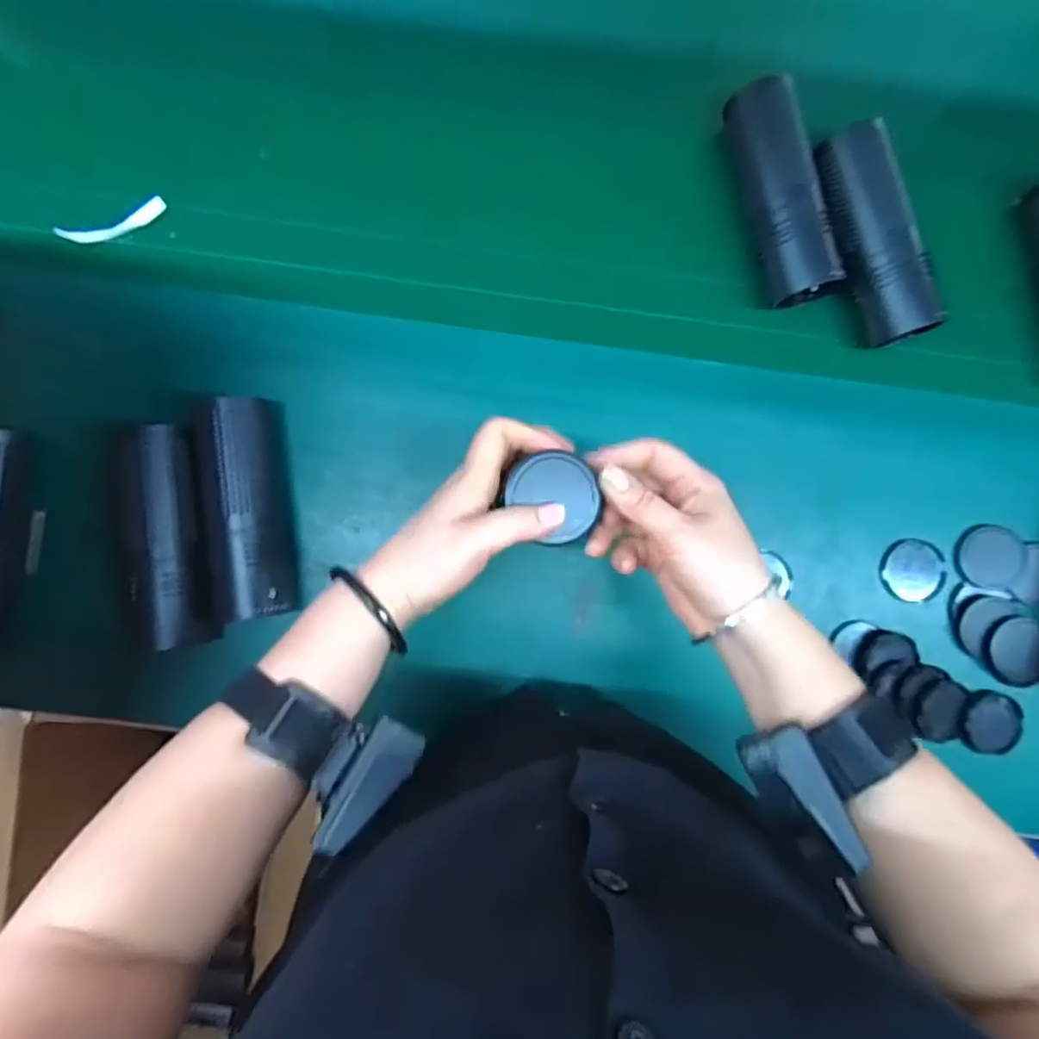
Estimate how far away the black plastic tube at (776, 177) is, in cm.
51.6
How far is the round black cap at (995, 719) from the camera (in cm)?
52.3
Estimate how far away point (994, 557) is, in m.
0.528
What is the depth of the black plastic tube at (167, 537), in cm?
50.3
